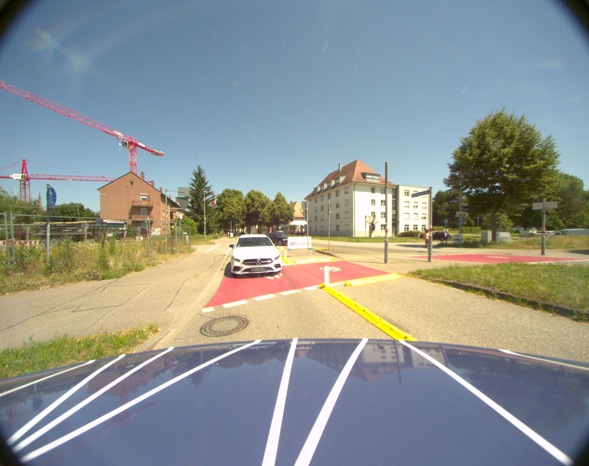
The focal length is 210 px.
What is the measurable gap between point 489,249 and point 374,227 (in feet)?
78.6

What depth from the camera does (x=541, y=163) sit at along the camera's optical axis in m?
15.5

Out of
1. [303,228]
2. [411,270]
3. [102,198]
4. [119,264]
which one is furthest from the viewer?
[303,228]

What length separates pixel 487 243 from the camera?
2024cm

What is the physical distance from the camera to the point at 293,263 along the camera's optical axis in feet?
35.1

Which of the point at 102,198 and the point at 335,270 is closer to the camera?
the point at 335,270

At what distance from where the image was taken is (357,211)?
43810mm

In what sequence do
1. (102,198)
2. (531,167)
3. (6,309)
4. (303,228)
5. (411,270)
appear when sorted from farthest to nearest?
(303,228) > (102,198) > (531,167) > (411,270) > (6,309)

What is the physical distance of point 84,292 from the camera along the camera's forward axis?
565 centimetres

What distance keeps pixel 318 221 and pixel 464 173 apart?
40004mm

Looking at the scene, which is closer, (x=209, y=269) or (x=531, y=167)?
(x=209, y=269)

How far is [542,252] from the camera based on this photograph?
14.9 meters

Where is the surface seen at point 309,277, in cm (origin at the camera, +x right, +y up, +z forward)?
(49, -152, 742)

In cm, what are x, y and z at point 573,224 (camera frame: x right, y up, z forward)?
(7320, 296, 5452)

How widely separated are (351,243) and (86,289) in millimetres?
25215

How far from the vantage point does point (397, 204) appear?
48661 millimetres

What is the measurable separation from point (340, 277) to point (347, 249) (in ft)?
36.8

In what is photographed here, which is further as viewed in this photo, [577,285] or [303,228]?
[303,228]

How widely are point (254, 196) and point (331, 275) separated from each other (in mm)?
71453

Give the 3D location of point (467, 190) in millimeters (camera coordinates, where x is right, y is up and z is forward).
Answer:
(16477, 4314, 19886)

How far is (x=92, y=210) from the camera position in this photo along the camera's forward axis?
54121 mm

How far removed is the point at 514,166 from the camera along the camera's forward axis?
16494 mm

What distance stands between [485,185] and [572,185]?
99627 mm
